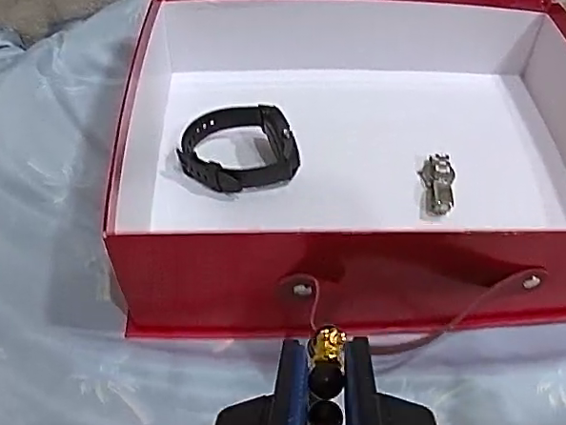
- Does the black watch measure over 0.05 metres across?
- Yes.
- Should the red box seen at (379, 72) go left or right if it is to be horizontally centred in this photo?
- Left.
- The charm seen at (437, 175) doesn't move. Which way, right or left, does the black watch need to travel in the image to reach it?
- Right.
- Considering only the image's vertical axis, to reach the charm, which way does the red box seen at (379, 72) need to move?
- Down.
